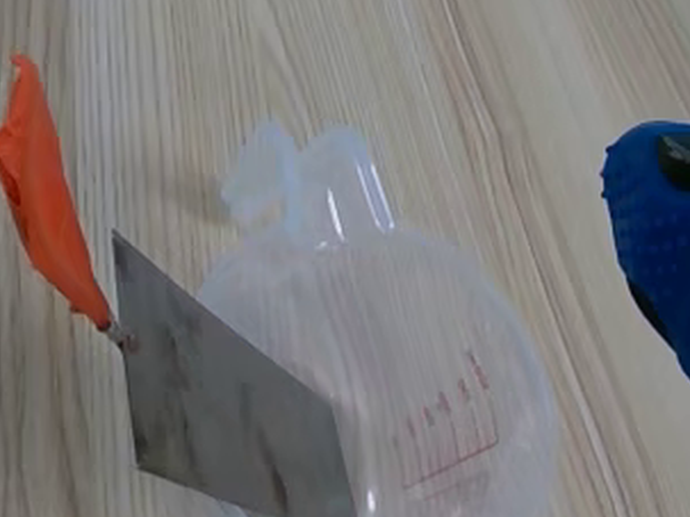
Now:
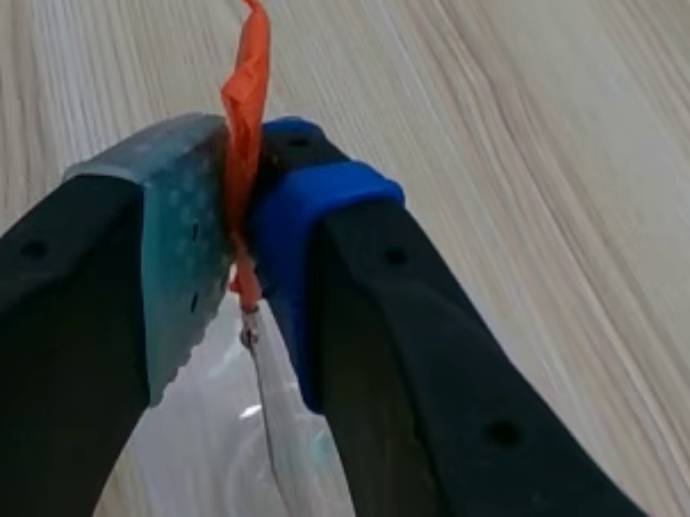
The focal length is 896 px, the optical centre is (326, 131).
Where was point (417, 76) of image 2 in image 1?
[433, 110]
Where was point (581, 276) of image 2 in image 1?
[558, 335]
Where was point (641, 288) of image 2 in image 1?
[609, 357]
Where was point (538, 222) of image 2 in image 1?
[526, 274]
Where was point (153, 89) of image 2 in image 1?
[181, 58]
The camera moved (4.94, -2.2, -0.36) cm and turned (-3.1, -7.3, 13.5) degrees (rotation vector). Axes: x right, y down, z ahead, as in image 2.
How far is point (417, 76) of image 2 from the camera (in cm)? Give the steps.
In image 1: (433, 110)
Lens distortion: small
Without the rotation = (433, 110) rotated by (3.1, 7.3, -13.5) degrees = (537, 22)
Disparity in x = 537 - 417 = 120 px
Pixels from centre = 537 - 326 = 211 px
Depth = (focal length * move right - pixels from centre * move ahead) / disparity = (896 * 4.94 - 211 * (-0.36)) / 120 = (4426.24 - (-75.96)) / 120 = 4502.2 / 120 = 37.5 cm
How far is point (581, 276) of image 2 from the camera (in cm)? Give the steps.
In image 1: (558, 335)
Lens distortion: small
Without the rotation = (558, 335) rotated by (3.1, 7.3, -13.5) degrees = (719, 218)
Disparity in x = 719 - 581 = 138 px
Pixels from centre = 719 - 326 = 393 px
Depth = (focal length * move right - pixels from centre * move ahead) / disparity = (896 * 4.94 - 393 * (-0.36)) / 138 = (4426.24 - (-141.48)) / 138 = 4567.72 / 138 = 33.1 cm
